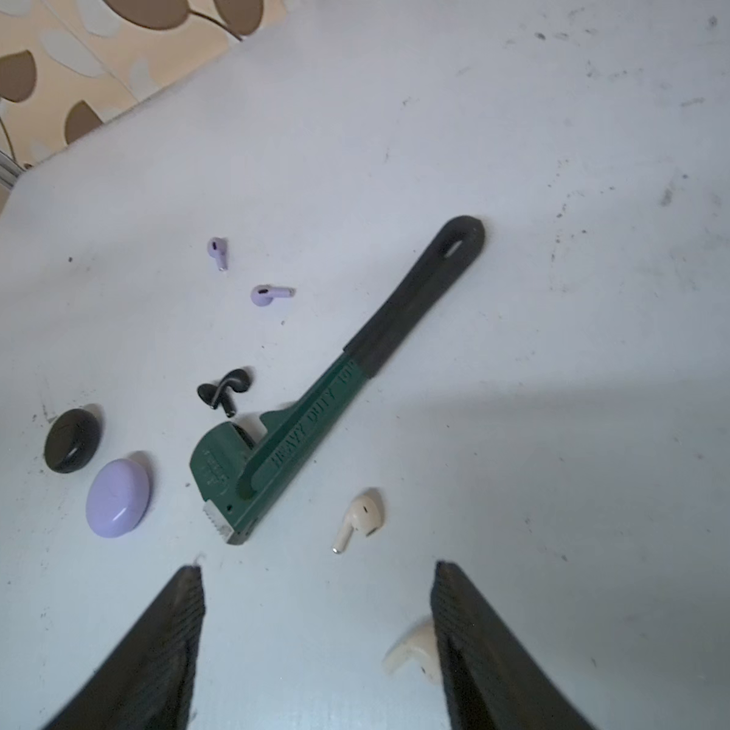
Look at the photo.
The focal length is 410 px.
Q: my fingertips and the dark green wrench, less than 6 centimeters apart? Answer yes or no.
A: no
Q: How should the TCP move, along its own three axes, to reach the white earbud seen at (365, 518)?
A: 2.6 centimeters to the right, 7.4 centimeters down, 8.7 centimeters forward
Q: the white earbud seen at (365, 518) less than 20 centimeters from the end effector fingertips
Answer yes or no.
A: yes
